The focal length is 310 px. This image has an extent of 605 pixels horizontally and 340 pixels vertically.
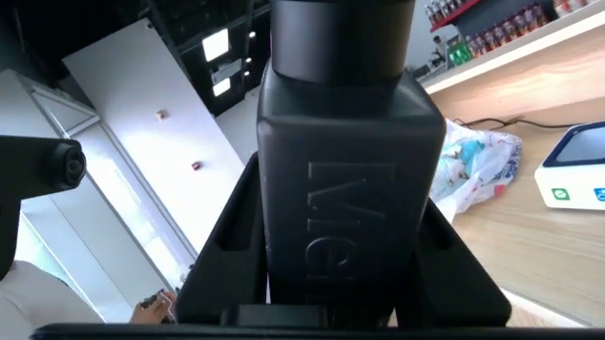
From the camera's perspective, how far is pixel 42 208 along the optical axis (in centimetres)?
241.2

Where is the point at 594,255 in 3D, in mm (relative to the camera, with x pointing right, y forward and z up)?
(315, 335, -92)

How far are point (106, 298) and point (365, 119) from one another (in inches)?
120.83

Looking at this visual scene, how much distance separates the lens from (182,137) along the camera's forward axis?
3.70 metres

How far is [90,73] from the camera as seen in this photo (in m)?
3.57

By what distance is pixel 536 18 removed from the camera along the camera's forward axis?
191.3 cm

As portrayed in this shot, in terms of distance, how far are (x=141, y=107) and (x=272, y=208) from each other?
13.478ft

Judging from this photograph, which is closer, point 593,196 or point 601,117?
point 593,196

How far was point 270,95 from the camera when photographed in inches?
2.46

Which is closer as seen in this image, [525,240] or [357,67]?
[357,67]

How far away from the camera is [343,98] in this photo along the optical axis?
60 mm

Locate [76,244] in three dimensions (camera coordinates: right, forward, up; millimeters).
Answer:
(-1803, 2457, -599)

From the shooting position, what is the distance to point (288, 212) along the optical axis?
0.217ft

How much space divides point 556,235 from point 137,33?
430.1 centimetres

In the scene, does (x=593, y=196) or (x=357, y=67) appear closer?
(x=357, y=67)

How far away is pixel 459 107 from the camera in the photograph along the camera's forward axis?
3.282 feet

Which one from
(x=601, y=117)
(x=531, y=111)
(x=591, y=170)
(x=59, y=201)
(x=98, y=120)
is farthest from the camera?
(x=98, y=120)

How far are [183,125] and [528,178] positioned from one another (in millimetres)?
3696

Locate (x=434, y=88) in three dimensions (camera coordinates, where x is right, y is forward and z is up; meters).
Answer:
(0.375, 0.881, 0.231)

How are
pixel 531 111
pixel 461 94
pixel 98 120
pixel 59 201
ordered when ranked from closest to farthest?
pixel 531 111 → pixel 461 94 → pixel 59 201 → pixel 98 120

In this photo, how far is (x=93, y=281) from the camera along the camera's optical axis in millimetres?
2461

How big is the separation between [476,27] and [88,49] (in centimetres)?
400.2

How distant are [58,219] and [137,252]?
650mm
